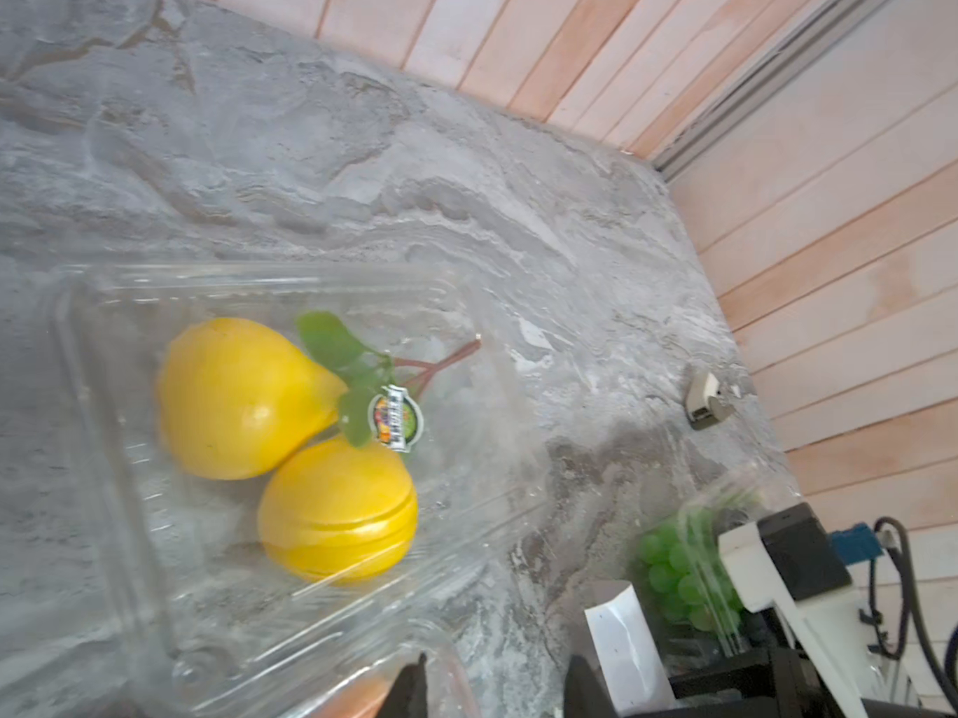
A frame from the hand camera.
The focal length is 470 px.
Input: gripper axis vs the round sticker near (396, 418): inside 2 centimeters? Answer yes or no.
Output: no
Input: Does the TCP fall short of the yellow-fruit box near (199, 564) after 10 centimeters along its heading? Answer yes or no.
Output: no
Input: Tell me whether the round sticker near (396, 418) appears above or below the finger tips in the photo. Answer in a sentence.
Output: The round sticker near (396, 418) appears above the finger tips in the photo.
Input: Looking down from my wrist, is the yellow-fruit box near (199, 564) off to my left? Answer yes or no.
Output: yes
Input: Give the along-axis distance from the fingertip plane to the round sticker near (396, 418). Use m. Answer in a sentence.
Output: The approach-axis offset between the TCP and the round sticker near (396, 418) is 0.09 meters.
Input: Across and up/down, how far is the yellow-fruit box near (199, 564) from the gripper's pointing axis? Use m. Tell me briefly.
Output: You'd move 0.12 meters to the left and 0.05 meters down.
